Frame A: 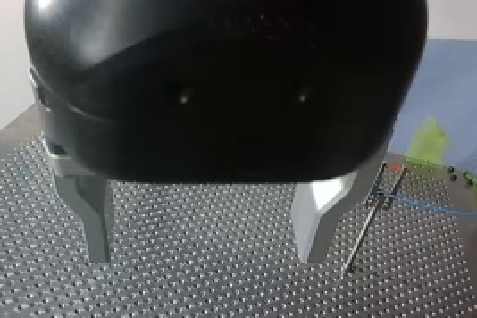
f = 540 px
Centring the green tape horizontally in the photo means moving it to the left.
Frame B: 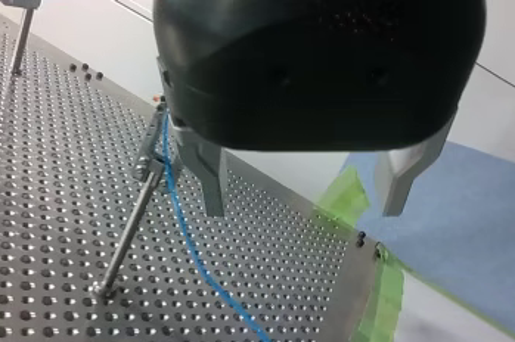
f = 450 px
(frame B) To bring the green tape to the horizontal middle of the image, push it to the left.
